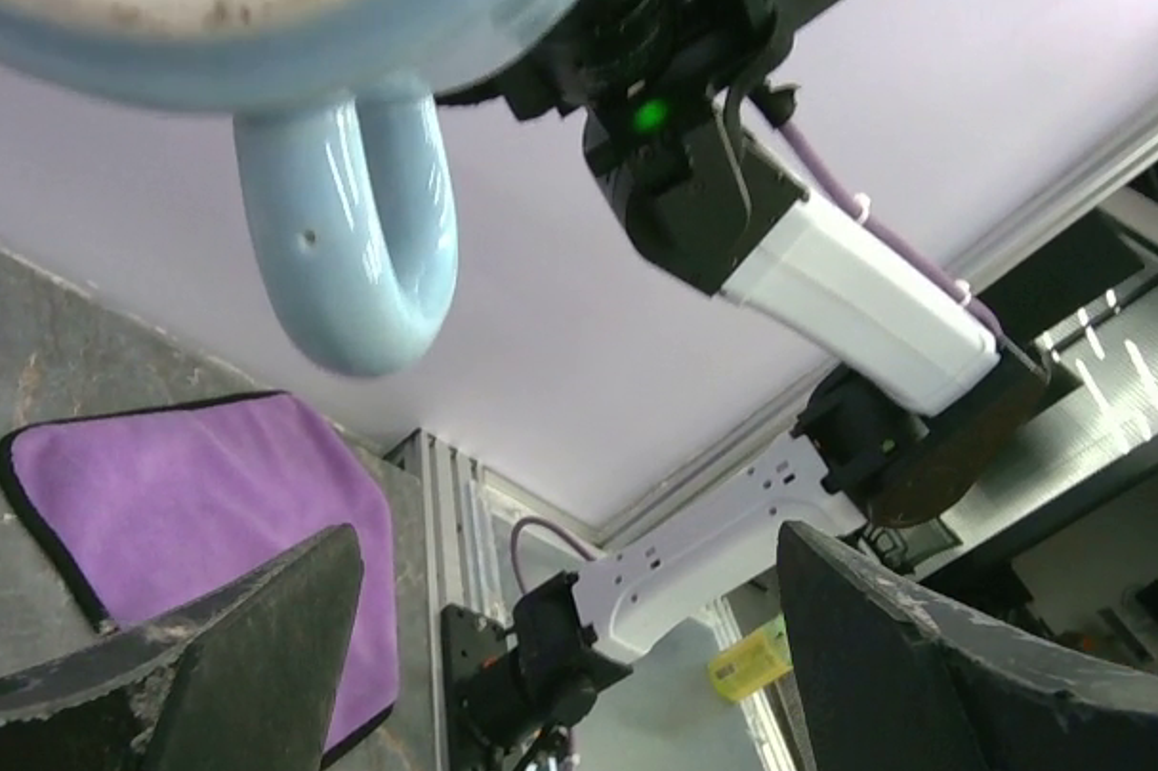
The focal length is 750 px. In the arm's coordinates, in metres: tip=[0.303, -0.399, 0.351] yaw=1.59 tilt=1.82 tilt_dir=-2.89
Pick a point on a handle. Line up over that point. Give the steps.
Handle: at (346, 180)
Where the gripper would land: below the image
Gap right in the image ~ -0.069 m
Gap up in the image ~ -0.026 m, ignoring height (the point only appears above the landing spot because of the viewpoint)
Image right, in the arm's axes = (cos(yaw), sin(yaw)) = (cos(1.59), sin(1.59)) = (-0.019, 1.000)
Image up, in the arm's axes = (-sin(yaw), cos(yaw)) = (-1.000, -0.019)
Move = gap right * image right + gap up * image up = -0.069 * (-0.019, 1.000) + (-0.026) * (-1.000, -0.019) = (0.027, -0.069) m
New position = tip + move = (0.303, -0.399) + (0.027, -0.069) = (0.330, -0.468) m
Length of the move = sqrt(0.027**2 + (-0.069)**2) = 0.074 m
Already lined up (within 0.02 m)? 0.074 >= 0.02, so no
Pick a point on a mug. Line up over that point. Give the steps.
Mug: at (325, 69)
Where the gripper would land: below the image
Gap right in the image ~ -0.076 m
Gap up in the image ~ -0.035 m, ignoring height (the point only appears above the landing spot because of the viewpoint)
Image right, in the arm's axes = (cos(yaw), sin(yaw)) = (cos(1.59), sin(1.59)) = (-0.019, 1.000)
Image up, in the arm's axes = (-sin(yaw), cos(yaw)) = (-1.000, -0.019)
Move = gap right * image right + gap up * image up = -0.076 * (-0.019, 1.000) + (-0.035) * (-1.000, -0.019) = (0.036, -0.075) m
New position = tip + move = (0.303, -0.399) + (0.036, -0.075) = (0.339, -0.474) m
Length of the move = sqrt(0.036**2 + (-0.075)**2) = 0.083 m
Already lined up (within 0.02 m)? 0.083 >= 0.02, so no
